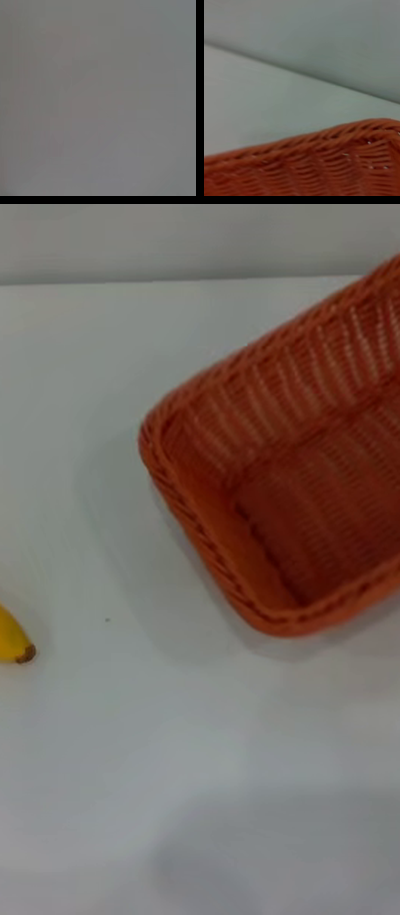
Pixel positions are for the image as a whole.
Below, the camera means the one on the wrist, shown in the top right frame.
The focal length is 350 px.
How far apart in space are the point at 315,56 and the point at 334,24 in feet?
0.227

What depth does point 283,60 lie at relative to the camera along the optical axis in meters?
0.494

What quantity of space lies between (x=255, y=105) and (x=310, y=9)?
0.465 feet

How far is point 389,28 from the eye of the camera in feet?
1.175

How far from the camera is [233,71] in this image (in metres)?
0.503

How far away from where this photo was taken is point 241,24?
0.473 meters

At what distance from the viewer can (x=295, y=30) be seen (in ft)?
1.415

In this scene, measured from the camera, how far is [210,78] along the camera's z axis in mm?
500

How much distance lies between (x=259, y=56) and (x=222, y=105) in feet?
0.308

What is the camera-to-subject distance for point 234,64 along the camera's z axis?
51.3 cm

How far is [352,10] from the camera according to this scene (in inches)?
14.34

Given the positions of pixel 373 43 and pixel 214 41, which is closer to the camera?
pixel 373 43

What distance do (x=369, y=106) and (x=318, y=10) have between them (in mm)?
130

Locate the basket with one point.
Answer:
[381,171]

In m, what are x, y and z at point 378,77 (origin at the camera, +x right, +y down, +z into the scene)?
(0.094, -0.025, 0.427)

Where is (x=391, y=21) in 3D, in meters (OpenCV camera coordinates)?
(0.090, -0.077, 0.349)
